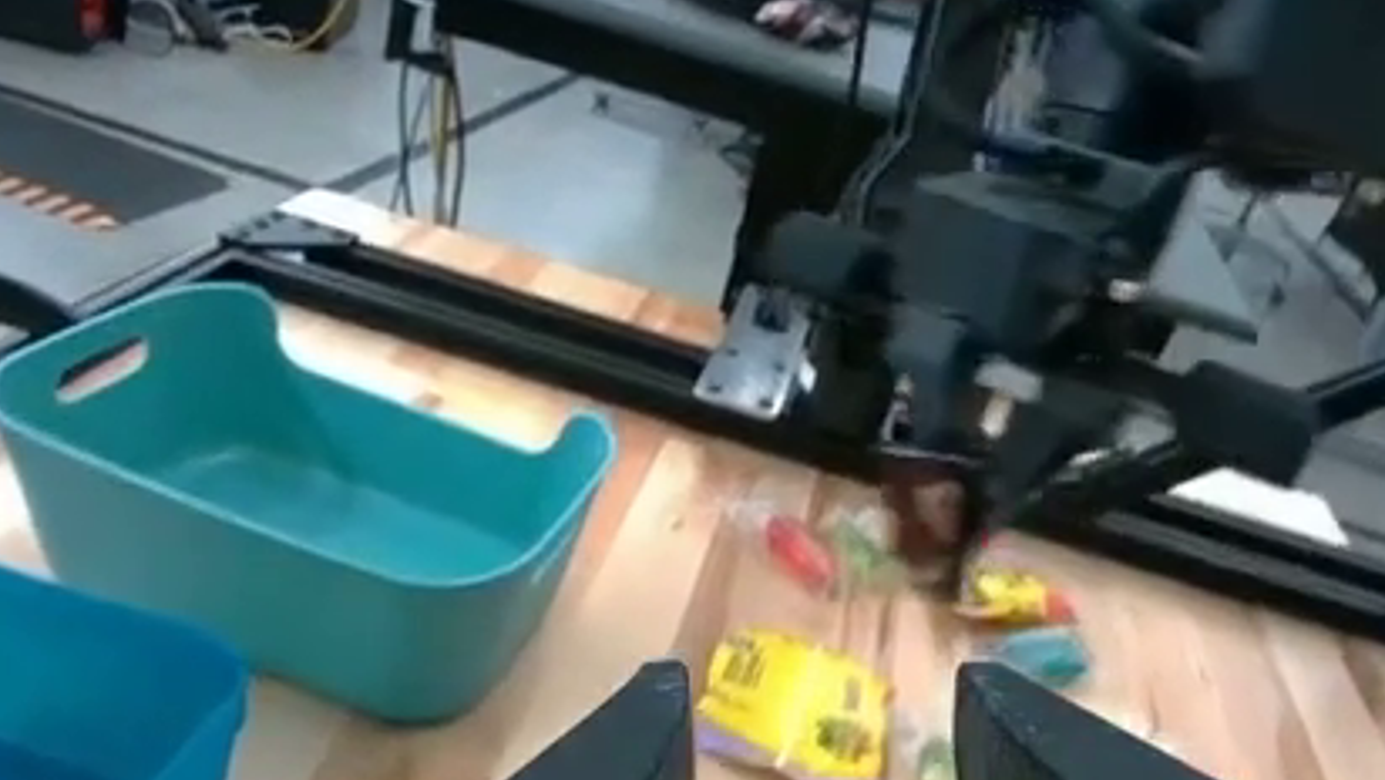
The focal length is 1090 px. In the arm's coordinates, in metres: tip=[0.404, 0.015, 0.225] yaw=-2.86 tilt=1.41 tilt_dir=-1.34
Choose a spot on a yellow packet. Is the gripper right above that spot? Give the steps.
Yellow packet: pixel (788, 711)
Going straight down, the gripper lands: below the image
Offset right in the image ≈ 0.069 m
Offset up in the image ≈ 0.259 m
Image right, in the arm's axes = (cos(yaw), sin(yaw)) = (cos(-2.86), sin(-2.86)) = (-0.961, -0.278)
Image up, in the arm's axes = (-sin(yaw), cos(yaw)) = (0.278, -0.961)
Move = offset right · image right + offset up · image up = 0.069 · (-0.961, -0.278) + 0.259 · (0.278, -0.961) = (0.006, -0.268) m
New position = tip + move = (0.404, 0.015) + (0.006, -0.268) = (0.410, -0.253) m
Length of the move = √(0.006² + (-0.268)²) = 0.268 m
Lined up (within 0.02 m)? 0.268 ≥ 0.02, so no
